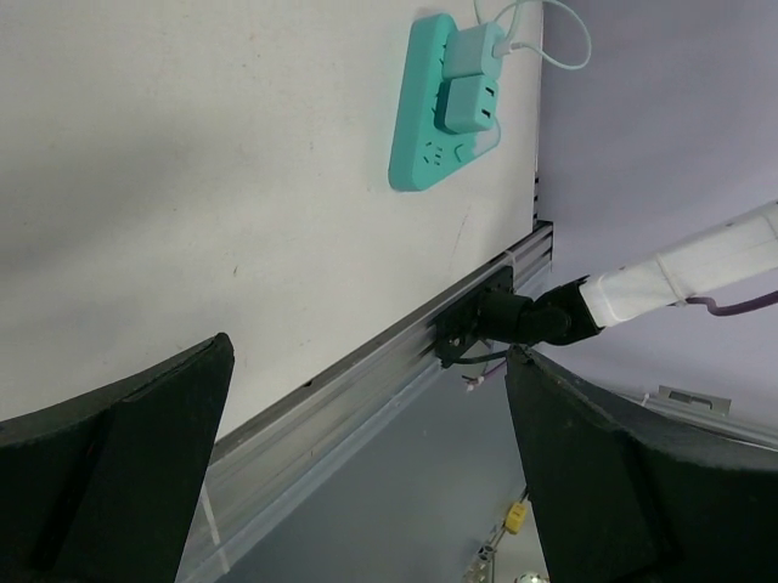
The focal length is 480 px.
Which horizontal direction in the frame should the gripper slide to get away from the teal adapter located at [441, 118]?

left

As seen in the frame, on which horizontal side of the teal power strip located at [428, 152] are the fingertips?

left

